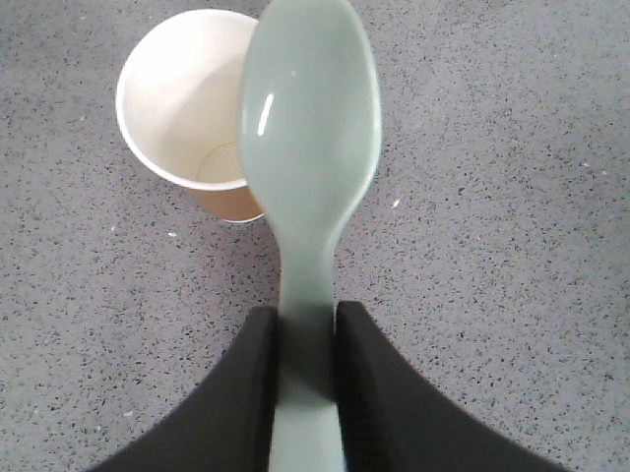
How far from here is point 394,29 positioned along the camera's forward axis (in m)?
0.386

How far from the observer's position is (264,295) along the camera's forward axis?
0.328 metres

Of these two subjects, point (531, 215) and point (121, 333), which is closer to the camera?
point (121, 333)

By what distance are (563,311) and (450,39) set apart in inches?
8.65

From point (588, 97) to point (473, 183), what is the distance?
0.117m

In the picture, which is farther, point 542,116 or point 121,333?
point 542,116

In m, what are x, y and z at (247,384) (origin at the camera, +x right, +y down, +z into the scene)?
(-0.009, 0.028, 0.080)

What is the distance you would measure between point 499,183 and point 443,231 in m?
0.057

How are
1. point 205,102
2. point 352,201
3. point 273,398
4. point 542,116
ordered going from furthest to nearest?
point 542,116 > point 205,102 > point 352,201 > point 273,398

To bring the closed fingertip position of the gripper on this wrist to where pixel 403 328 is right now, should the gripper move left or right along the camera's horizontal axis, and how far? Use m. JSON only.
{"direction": "right", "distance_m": 0.066}

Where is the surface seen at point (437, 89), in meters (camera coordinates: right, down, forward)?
(0.103, -0.097, 0.373)

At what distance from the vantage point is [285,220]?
0.135m

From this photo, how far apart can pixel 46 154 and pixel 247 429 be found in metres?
0.339

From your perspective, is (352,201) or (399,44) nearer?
(352,201)

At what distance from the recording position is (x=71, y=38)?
0.373 meters

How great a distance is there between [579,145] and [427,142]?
4.47 inches

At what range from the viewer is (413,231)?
34.3 cm

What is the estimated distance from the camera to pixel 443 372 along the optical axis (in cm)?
31.9

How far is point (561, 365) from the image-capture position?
323 millimetres

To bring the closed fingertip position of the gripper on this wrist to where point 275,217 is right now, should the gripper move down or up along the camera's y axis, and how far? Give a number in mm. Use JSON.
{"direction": "up", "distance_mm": 29}

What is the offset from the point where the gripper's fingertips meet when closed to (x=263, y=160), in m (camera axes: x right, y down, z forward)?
(-0.013, -0.047, 0.027)

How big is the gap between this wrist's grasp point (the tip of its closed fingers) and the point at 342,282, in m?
0.213

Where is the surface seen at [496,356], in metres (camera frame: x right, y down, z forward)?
(0.128, 0.094, 0.322)

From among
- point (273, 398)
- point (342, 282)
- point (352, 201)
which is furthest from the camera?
point (342, 282)

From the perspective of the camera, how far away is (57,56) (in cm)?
36.9

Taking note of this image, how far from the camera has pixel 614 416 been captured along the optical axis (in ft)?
1.035

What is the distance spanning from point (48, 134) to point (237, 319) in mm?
193
